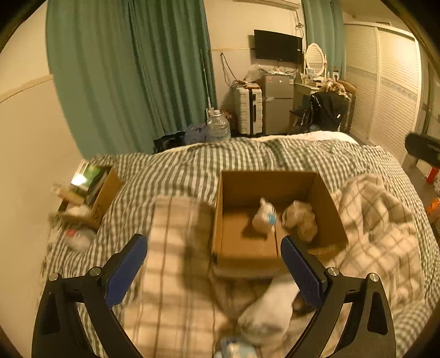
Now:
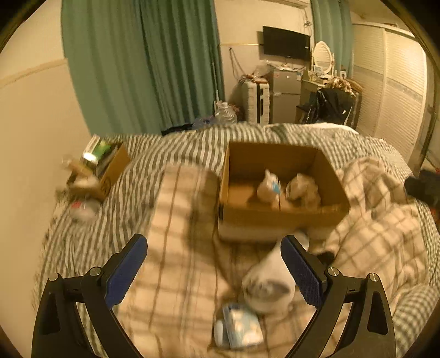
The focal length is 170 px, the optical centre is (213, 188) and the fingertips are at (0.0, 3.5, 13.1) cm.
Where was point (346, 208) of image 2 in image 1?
[343, 246]
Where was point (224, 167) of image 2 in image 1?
[217, 197]
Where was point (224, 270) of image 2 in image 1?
[221, 304]
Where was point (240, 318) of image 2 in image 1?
[238, 350]
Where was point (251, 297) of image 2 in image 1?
[247, 333]
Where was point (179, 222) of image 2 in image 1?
[173, 261]
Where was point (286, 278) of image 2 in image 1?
[280, 319]
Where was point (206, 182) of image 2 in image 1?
[199, 215]
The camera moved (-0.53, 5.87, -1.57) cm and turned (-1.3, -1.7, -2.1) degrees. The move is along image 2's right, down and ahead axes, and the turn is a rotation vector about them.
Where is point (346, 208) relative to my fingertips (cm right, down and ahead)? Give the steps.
Same point in image 1: (343, 246)
Lens distortion: too large to triangulate
Estimated depth ≈ 20.2 cm
Right of the camera ≈ 20.7 cm
Down from the camera ≈ 3.2 cm
From the fingertips = (right, down, depth) - fingertips = (20.7, 3.2, 20.2) - (0.0, 3.5, 13.1) = (20.7, -0.3, 7.1) cm
Would the fingertips close on that exact spot? no
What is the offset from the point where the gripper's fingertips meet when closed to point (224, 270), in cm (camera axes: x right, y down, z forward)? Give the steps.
Same point in image 1: (221, 304)
Lens distortion: too large to triangulate
Estimated depth ≈ 26.7 cm
Right of the camera ≈ 2.0 cm
Down from the camera ≈ 14.1 cm
From the fingertips = (right, down, depth) - fingertips = (2.0, 14.1, 26.7) - (0.0, 3.5, 13.1) = (2.0, 10.6, 13.6) cm
Would the fingertips close on that exact spot? no
